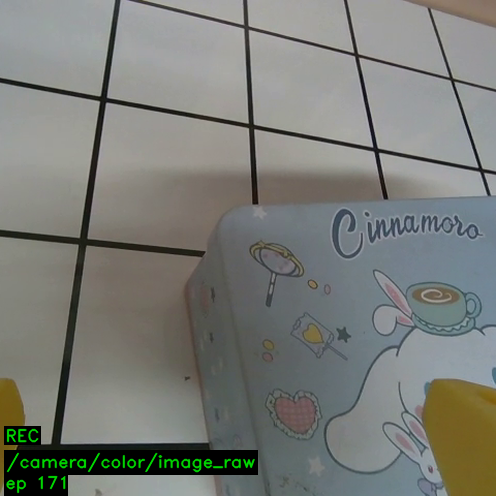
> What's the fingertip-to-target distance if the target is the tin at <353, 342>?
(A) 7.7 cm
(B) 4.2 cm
A
